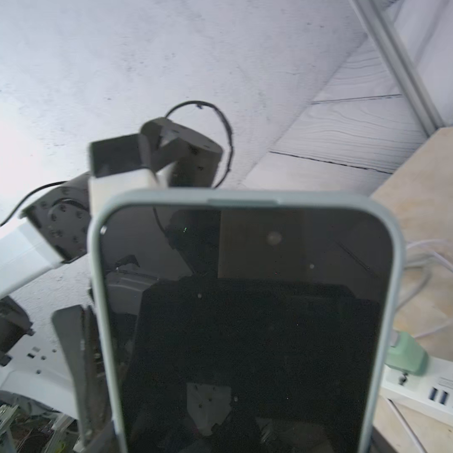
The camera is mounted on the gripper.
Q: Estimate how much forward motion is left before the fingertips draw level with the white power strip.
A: Estimated 0.126 meters.
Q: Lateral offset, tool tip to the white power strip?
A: Something like 0.189 meters to the right.
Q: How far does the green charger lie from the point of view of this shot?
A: 0.279 meters.
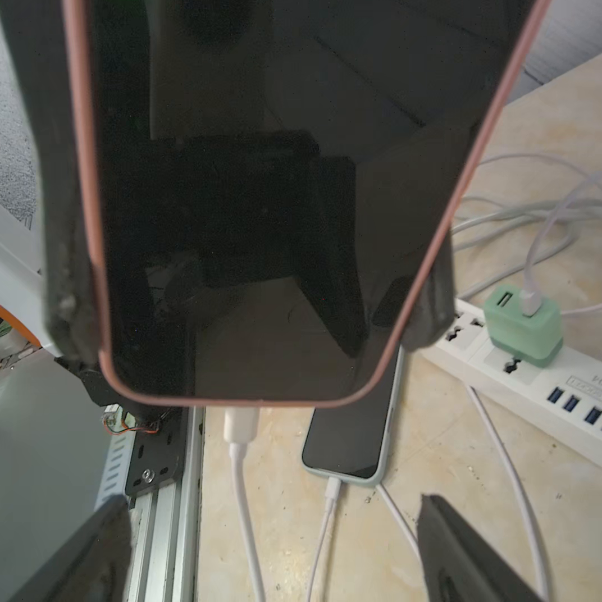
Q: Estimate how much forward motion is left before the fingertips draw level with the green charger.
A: Estimated 0.143 meters.
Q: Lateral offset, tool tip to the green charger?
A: Something like 0.161 meters to the right.
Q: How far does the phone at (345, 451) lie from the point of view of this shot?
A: 0.311 meters.
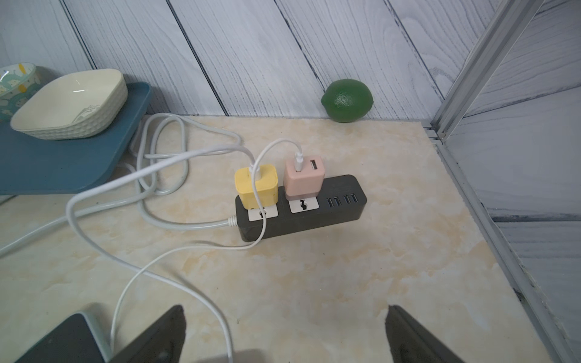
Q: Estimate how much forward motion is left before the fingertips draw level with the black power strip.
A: Estimated 0.150 meters.
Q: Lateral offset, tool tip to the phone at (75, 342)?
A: Something like 0.190 meters to the left.
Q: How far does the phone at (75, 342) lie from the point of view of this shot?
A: 0.181 meters.
